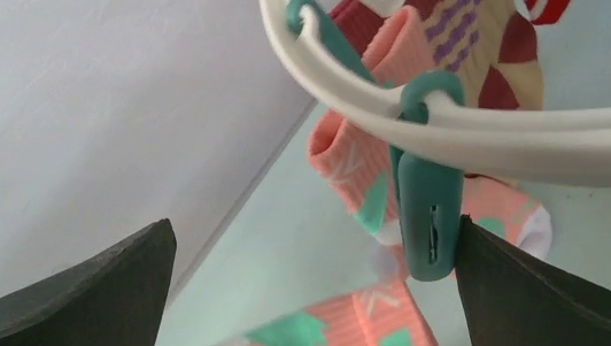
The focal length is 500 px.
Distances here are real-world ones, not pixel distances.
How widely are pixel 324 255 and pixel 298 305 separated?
6.4cm

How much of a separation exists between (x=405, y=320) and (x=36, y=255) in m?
0.533

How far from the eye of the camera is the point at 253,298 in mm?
596

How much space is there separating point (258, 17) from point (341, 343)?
1.810 feet

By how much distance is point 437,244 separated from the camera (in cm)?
13.3

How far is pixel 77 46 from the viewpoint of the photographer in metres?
0.551

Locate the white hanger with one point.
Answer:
(573, 133)

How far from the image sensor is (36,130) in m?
0.553

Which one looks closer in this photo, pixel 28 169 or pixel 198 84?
pixel 28 169

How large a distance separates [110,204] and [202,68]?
211mm

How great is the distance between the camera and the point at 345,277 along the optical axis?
0.546m

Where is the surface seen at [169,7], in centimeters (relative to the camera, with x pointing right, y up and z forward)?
(-16.3, 19.9, 60.1)

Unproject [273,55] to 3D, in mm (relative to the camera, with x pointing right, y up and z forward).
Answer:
(-45, 170, 723)

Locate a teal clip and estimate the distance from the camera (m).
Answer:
(426, 214), 0.125 m

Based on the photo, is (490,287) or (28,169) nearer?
(490,287)

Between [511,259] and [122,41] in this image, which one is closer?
[511,259]

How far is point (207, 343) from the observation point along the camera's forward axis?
59.8cm

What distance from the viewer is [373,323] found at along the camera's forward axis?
21.9cm

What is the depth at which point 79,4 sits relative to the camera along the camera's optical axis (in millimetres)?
538
